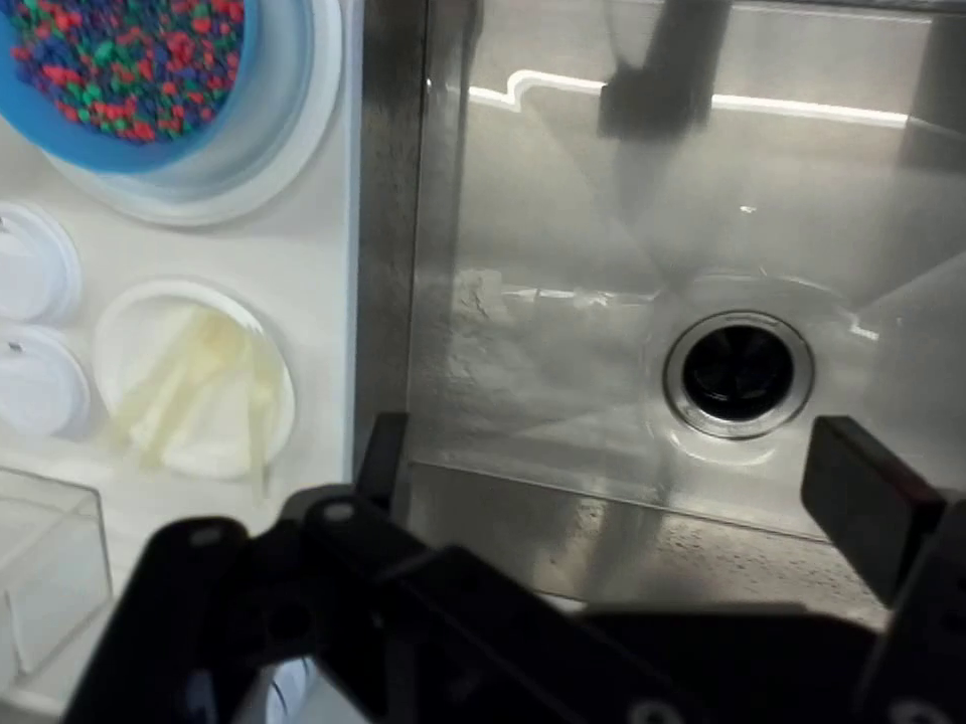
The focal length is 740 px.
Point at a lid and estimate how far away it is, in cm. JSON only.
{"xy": [15, 252], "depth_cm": 49.7}
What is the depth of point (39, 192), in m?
0.489
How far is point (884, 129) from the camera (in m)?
0.527
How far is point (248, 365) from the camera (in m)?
0.507
